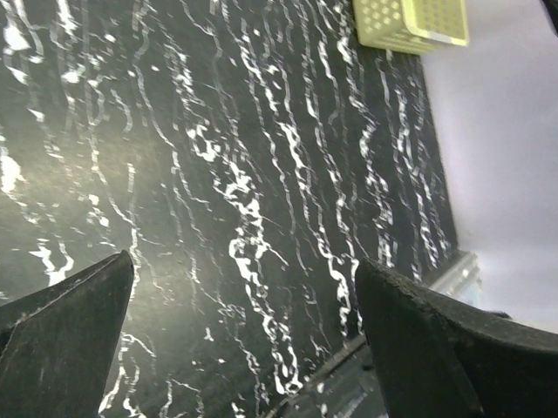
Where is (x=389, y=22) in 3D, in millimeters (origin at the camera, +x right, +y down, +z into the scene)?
(162, -277, 572)

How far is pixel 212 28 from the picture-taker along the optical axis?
420mm

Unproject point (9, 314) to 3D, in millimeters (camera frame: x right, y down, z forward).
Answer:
(-61, 24, 79)

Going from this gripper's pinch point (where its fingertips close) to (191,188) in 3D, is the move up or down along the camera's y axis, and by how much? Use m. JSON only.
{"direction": "up", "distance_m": 0.042}

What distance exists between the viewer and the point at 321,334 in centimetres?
51.5

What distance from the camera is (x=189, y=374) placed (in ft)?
1.24

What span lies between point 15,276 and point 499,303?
2.919 ft

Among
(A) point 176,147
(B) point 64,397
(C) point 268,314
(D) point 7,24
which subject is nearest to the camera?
(B) point 64,397

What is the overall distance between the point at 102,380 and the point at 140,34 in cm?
34.5

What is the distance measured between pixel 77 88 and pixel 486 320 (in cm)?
34.7

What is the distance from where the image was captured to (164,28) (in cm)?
37.9

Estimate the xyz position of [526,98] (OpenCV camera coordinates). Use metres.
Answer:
(0.428, -0.192, 0.691)

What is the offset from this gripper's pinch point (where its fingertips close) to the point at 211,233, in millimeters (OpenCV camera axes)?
(-59, 7, 257)

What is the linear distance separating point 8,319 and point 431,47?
2.352 ft

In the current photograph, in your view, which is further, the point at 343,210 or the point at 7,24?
the point at 343,210

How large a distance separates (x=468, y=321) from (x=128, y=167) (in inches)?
12.85

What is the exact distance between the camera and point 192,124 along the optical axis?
0.40 metres

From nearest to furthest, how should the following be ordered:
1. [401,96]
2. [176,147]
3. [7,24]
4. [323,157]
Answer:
[7,24]
[176,147]
[323,157]
[401,96]

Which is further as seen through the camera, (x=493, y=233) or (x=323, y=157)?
(x=493, y=233)

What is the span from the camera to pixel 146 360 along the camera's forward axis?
348mm

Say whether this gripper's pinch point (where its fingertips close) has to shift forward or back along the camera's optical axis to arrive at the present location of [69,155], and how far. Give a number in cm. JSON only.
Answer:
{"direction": "forward", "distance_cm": 16.3}

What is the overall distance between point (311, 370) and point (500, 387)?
472 mm

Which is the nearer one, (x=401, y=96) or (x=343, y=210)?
(x=343, y=210)

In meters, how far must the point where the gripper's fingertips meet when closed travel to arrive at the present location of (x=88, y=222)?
0.23

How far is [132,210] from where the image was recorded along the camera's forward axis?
347 millimetres

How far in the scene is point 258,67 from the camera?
18.26 inches

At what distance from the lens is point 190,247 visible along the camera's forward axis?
15.24 inches
